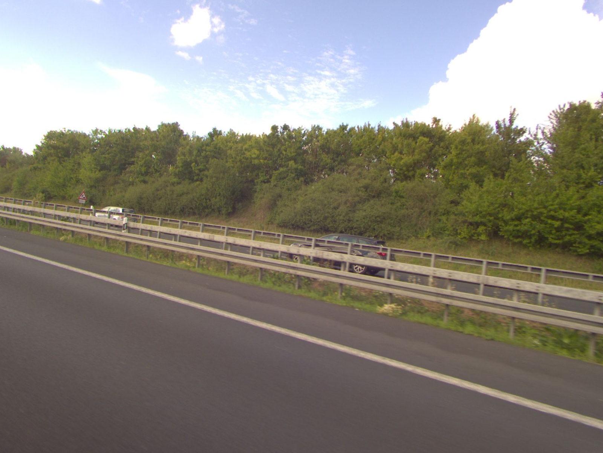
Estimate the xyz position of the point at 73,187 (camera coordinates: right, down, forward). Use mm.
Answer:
(-33944, -5590, 54210)

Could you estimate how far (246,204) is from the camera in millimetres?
41354

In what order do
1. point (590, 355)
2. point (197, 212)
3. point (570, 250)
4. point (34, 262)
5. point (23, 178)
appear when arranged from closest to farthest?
1. point (590, 355)
2. point (34, 262)
3. point (570, 250)
4. point (197, 212)
5. point (23, 178)

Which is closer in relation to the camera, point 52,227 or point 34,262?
point 34,262

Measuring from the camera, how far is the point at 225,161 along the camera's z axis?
134 feet

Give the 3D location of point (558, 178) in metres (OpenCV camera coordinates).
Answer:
(16.81, -3.00, 25.06)

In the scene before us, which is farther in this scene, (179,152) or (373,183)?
(179,152)

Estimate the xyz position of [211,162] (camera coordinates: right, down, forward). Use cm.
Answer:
(-992, -673, 4060)

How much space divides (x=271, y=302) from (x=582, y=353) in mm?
6184

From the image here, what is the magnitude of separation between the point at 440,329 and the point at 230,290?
4750 millimetres

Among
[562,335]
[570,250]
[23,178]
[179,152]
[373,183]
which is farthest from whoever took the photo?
[23,178]

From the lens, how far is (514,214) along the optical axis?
26.2 m

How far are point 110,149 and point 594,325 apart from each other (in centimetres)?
6026

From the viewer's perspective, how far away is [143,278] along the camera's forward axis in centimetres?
887

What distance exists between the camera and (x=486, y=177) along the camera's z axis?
97.6ft

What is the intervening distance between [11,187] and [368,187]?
69.8 metres

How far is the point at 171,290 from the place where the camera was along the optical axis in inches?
310

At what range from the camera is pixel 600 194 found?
2332 cm

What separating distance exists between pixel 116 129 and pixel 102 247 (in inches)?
2147

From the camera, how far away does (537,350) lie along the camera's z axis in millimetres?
6943

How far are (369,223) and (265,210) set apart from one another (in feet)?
39.3

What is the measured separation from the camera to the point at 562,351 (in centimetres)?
725

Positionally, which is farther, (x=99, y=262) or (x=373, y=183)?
(x=373, y=183)
